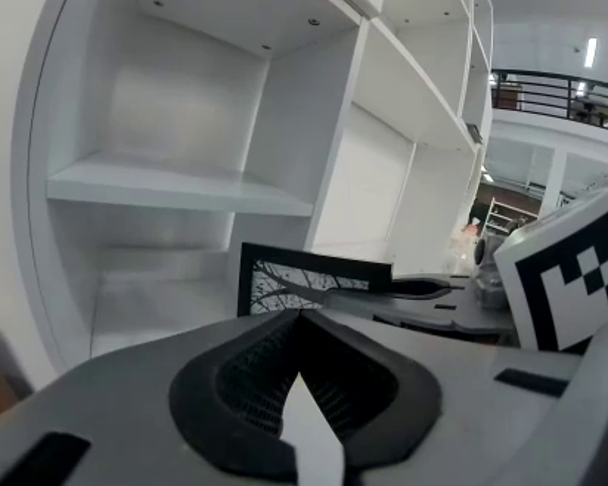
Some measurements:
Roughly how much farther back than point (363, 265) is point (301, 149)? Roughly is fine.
Roughly 11 cm farther from the camera.
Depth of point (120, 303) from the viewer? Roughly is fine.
I'd estimate 31 cm.
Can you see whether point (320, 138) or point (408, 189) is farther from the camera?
Point (408, 189) is the farther one.
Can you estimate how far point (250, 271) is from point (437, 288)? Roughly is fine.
Roughly 17 cm.
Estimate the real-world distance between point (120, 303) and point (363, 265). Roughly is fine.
My estimate is 39 cm.
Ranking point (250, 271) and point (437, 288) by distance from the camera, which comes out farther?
I'd go with point (250, 271).
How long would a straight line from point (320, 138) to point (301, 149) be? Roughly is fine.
It's about 4 cm.
